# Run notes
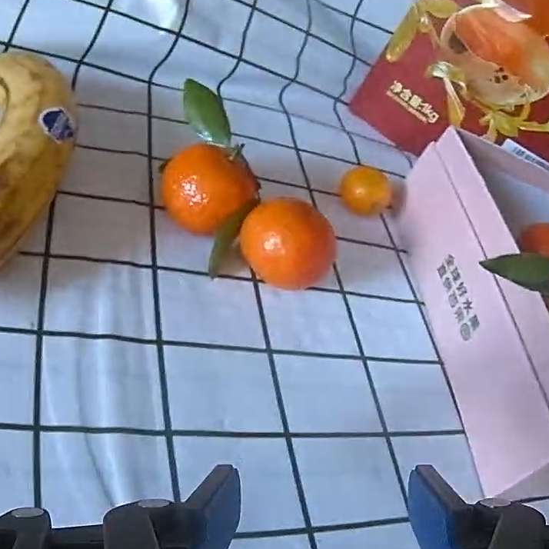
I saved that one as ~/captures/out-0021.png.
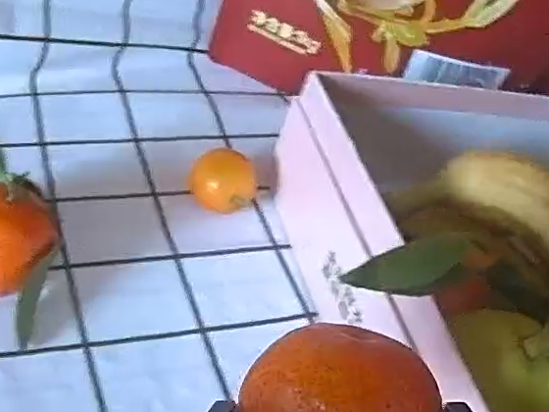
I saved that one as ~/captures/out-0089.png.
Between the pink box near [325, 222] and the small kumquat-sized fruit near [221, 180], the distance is 5.3cm.
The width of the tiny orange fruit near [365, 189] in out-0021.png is 3.0cm.
